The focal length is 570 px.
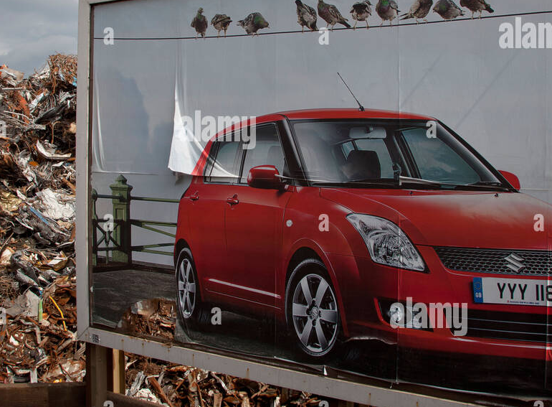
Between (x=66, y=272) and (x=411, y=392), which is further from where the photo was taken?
(x=66, y=272)

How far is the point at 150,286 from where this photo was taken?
4.56 metres

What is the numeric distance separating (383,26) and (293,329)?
6.87ft

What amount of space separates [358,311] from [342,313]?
11 centimetres

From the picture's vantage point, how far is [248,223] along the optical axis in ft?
13.6

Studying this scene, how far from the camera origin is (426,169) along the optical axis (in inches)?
142

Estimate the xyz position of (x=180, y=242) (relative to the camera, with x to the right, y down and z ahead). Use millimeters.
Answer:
(-757, 309, 4440)

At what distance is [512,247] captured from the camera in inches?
134

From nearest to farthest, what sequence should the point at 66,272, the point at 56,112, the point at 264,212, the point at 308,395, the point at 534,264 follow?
the point at 534,264
the point at 264,212
the point at 308,395
the point at 66,272
the point at 56,112

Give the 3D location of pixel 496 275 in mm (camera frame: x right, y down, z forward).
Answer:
(1248, 406, 3425)

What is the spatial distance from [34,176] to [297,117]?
9.35 m

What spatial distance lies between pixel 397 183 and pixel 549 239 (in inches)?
34.7

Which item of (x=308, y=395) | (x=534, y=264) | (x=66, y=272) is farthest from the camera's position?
(x=66, y=272)

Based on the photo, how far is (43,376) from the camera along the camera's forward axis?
7088 mm

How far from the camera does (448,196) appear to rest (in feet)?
11.7

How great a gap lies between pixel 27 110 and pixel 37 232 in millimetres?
5982

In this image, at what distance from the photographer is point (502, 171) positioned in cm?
345

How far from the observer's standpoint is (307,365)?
3.96 meters

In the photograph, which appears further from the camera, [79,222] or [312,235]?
[79,222]

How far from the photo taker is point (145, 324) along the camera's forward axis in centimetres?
457

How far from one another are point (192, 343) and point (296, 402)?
2.38m

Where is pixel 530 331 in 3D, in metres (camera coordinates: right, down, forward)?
(1.42, 0.71, 3.41)

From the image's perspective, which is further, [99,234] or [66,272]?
[66,272]
